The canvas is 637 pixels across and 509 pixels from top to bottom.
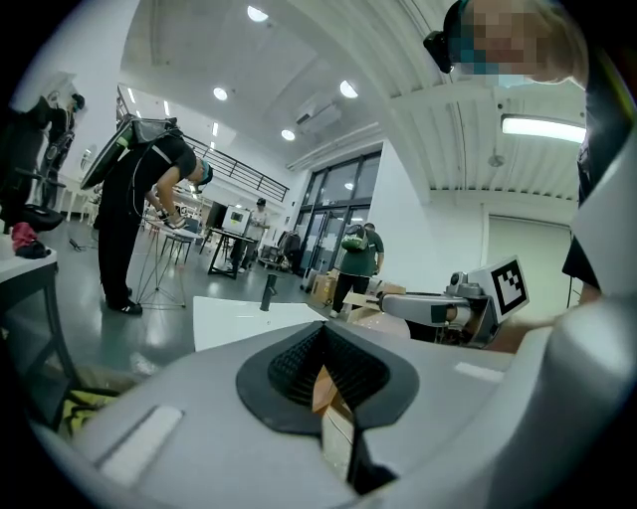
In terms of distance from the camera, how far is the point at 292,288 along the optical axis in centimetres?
311.5

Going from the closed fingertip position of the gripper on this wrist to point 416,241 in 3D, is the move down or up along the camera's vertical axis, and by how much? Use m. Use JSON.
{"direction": "up", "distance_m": 0.239}

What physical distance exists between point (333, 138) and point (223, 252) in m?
5.427

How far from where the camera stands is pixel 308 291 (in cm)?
319.4

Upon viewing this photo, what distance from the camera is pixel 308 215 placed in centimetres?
542.6

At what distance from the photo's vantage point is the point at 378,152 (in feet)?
13.068

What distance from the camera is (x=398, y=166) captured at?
297.6 cm

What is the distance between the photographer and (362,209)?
3.947 m

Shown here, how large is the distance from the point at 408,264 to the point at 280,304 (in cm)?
244.7

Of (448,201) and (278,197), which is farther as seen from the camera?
(278,197)

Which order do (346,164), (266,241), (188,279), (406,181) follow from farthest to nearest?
(266,241)
(346,164)
(406,181)
(188,279)

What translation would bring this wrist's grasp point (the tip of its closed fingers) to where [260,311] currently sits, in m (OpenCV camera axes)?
(-0.282, 0.222, 0.520)

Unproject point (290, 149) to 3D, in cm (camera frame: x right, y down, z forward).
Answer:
(-129.2, -436.0, 563.3)

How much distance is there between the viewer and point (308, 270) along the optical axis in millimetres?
3327

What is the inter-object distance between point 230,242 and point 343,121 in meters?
5.338

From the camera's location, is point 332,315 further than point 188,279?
Yes

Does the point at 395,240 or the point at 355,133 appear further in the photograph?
the point at 355,133

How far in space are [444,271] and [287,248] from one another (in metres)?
4.246

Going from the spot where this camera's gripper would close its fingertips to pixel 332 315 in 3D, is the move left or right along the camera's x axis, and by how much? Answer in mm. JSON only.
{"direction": "right", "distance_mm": 192}

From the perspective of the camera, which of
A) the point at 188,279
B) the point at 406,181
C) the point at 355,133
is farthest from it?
the point at 355,133

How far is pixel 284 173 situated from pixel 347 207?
3848 millimetres

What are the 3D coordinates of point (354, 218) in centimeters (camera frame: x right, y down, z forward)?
(95.9, -92.7, 407.0)

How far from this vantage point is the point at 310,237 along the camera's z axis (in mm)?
5110

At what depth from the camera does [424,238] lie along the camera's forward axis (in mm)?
2346

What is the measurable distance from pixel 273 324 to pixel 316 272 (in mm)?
2606

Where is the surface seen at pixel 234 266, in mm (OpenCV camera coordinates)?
(-1572, 286, 2520)

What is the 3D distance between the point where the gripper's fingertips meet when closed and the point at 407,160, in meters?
2.272
